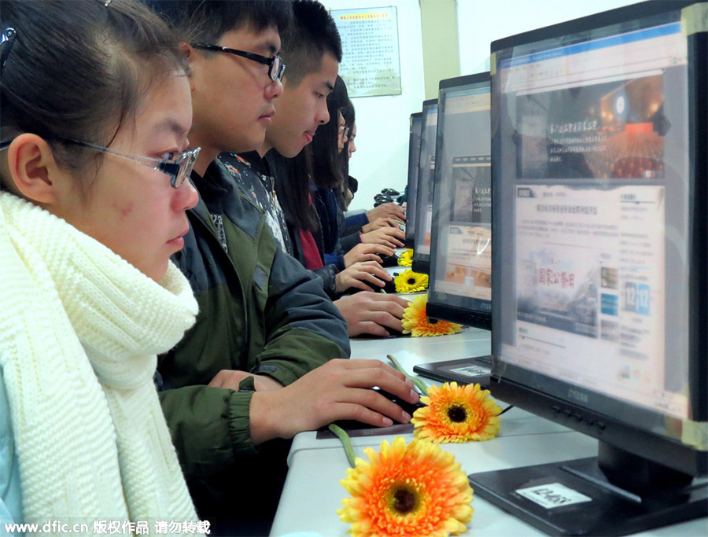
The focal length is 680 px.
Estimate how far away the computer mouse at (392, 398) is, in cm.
99.1
